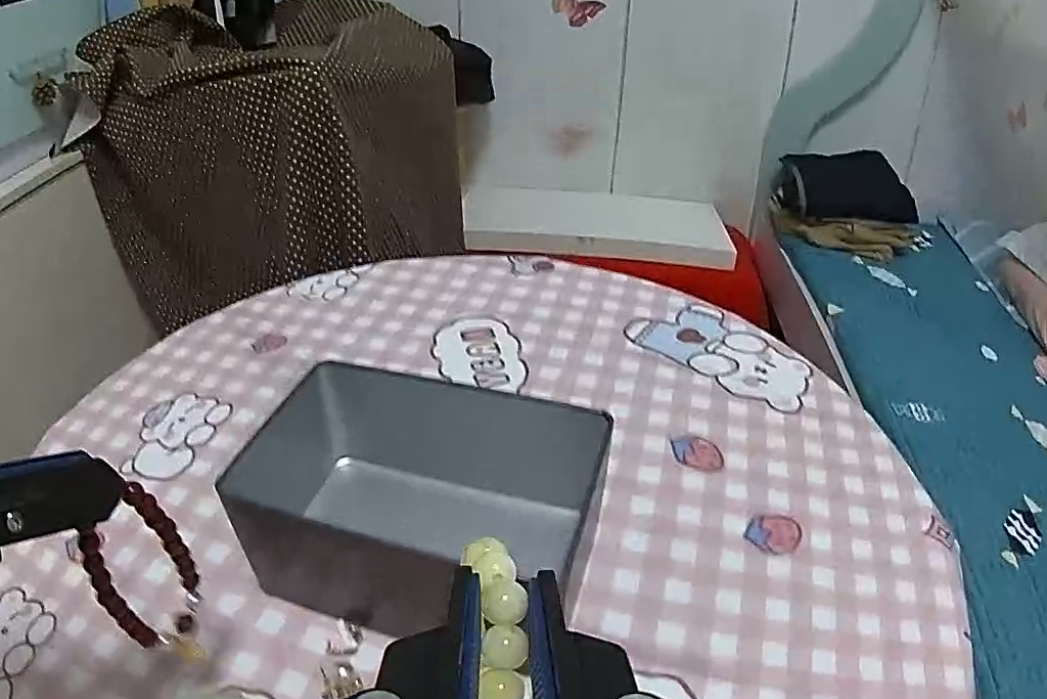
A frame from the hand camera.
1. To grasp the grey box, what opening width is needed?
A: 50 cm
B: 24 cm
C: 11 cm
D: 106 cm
C: 11 cm
